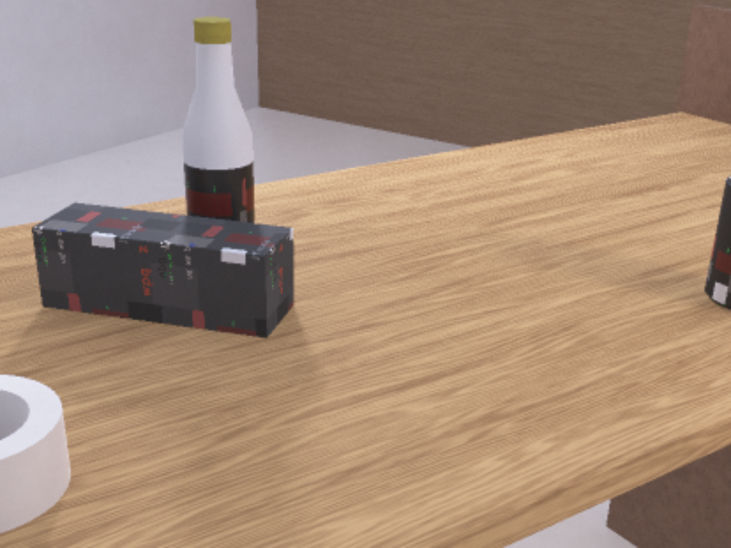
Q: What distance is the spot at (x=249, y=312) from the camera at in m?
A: 0.805 meters
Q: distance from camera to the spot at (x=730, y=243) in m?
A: 0.868 meters
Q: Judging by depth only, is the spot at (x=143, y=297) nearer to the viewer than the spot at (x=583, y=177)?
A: yes
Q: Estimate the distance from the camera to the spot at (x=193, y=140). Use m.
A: 0.842 meters
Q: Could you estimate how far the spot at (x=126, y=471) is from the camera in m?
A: 0.626 meters
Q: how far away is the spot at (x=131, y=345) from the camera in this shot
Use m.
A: 0.792 meters
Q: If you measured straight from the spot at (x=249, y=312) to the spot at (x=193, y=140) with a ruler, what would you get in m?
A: 0.155 meters
